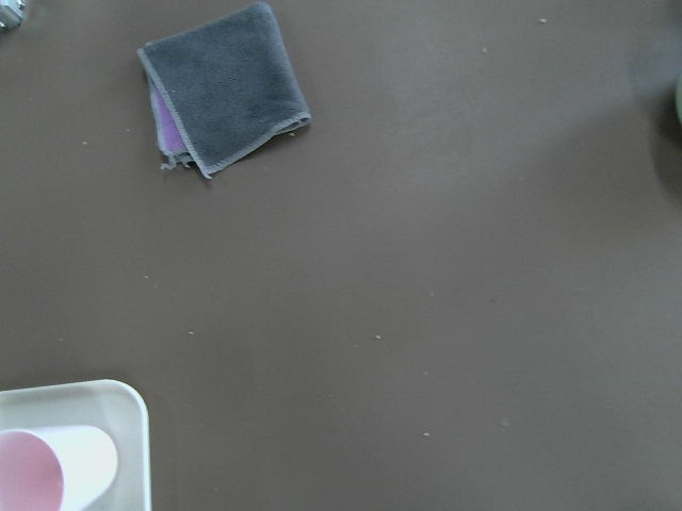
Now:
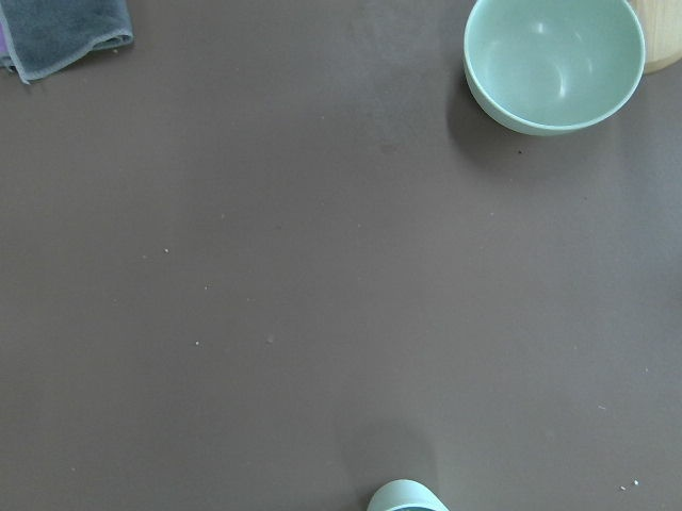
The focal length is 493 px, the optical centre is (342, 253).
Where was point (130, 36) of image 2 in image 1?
[309, 118]
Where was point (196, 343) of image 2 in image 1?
[426, 433]
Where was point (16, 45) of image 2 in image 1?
[192, 140]
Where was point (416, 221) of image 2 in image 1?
[641, 279]
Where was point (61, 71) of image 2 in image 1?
[240, 161]
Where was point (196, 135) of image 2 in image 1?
[389, 212]
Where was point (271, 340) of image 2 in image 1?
[506, 423]
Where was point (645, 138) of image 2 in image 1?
out of view
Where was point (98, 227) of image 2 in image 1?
[302, 318]
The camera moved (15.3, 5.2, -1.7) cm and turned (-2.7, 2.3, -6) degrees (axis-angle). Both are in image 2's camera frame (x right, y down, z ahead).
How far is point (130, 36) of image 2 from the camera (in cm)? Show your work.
Same point in image 1: (309, 118)
Lens distortion: small
Without the rotation = (309, 118) rotated by (2.7, -2.3, 6) degrees = (304, 88)
Parallax in x = 304 - 130 = 174 px
Pixels from centre = 304 - 342 = -38 px
Depth = (focal length * move right - pixels from centre * move ahead) / parallax = (493 * 15.3 - (-38) * (-1.7)) / 174 = (7542.9 - 64.6) / 174 = 7478.3 / 174 = 43.0 cm
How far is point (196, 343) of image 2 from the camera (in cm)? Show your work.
Same point in image 1: (426, 433)
Lens distortion: small
Without the rotation = (426, 433) rotated by (2.7, -2.3, 6) degrees = (387, 413)
Parallax in x = 387 - 196 = 191 px
Pixels from centre = 387 - 342 = 45 px
Depth = (focal length * move right - pixels from centre * move ahead) / parallax = (493 * 15.3 - 45 * (-1.7)) / 191 = (7542.9 - (-76.5)) / 191 = 7619.4 / 191 = 39.9 cm
